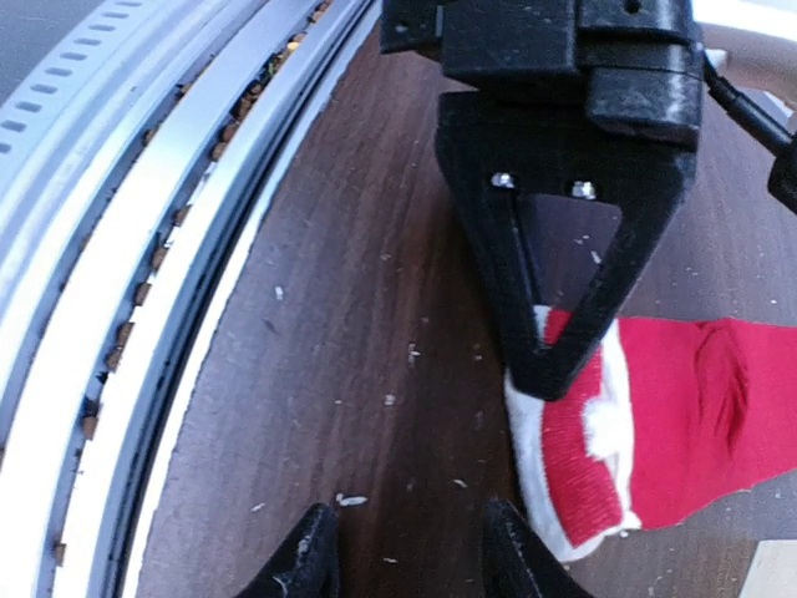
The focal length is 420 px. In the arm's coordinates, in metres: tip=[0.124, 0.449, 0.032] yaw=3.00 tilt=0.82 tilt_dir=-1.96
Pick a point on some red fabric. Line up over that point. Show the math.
Red fabric: pixel (582, 491)
Going straight down, the gripper lands at: (391, 513)
Offset right in the picture ≈ 0.043 m
Offset up in the picture ≈ 0.004 m
Picture right, in the arm's axes = (cos(yaw), sin(yaw)) = (cos(3.00), sin(3.00)) = (-0.990, 0.141)
Picture up, in the arm's axes = (-sin(yaw), cos(yaw)) = (-0.141, -0.990)
Move = offset right × picture right + offset up × picture up = 0.043 × (-0.990, 0.141) + 0.004 × (-0.141, -0.990) = (-0.043, 0.002) m
New position = tip + move = (0.124, 0.449) + (-0.043, 0.002) = (0.081, 0.451) m
Distance to move = √((-0.043)² + 0.002²) = 0.043 m
Already lined up (within 0.02 m)? 0.043 ≥ 0.02, so no
